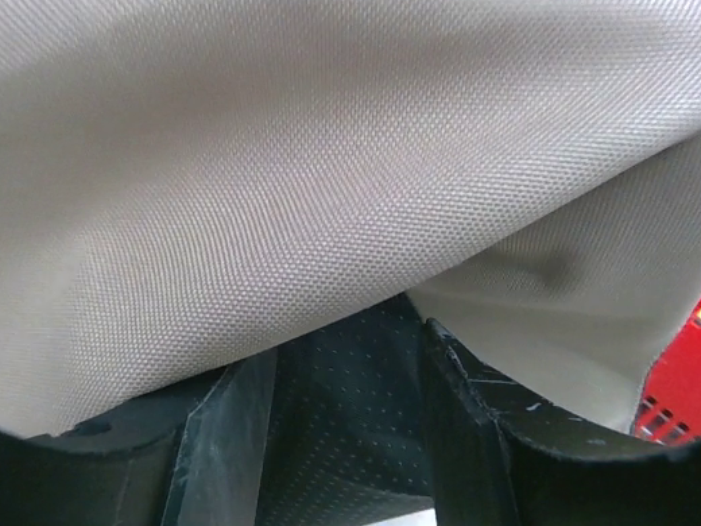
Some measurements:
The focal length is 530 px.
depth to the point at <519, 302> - 15.3 centimeters
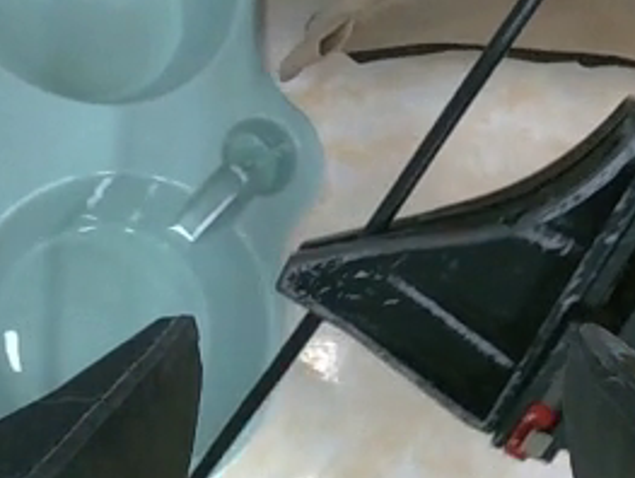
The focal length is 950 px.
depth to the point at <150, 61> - 44.7 centimeters
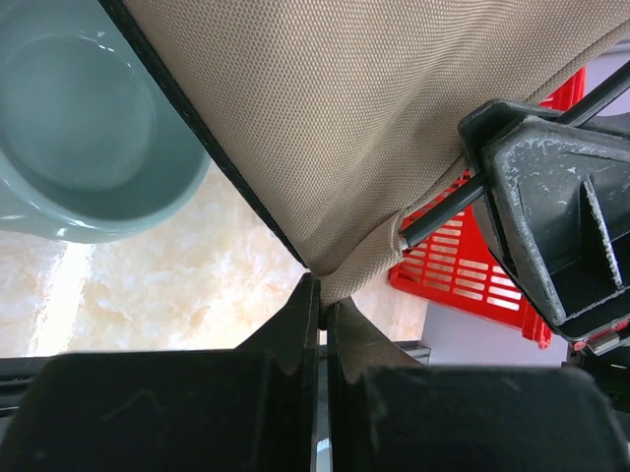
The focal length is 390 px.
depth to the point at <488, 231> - 14.0 centimeters
